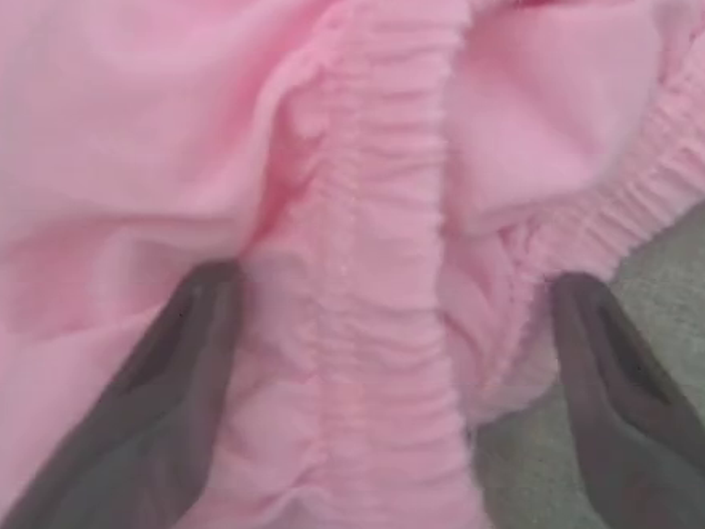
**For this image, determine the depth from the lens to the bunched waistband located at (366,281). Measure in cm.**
Maybe 9.0 centimetres.

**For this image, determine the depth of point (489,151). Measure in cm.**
Maybe 9.6 centimetres.

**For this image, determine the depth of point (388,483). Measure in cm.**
Maybe 9.5 centimetres.

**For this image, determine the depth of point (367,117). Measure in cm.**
Maybe 8.7 centimetres.

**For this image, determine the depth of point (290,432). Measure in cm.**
Maybe 9.9 centimetres.

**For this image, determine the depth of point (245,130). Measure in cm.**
Maybe 9.5 centimetres.

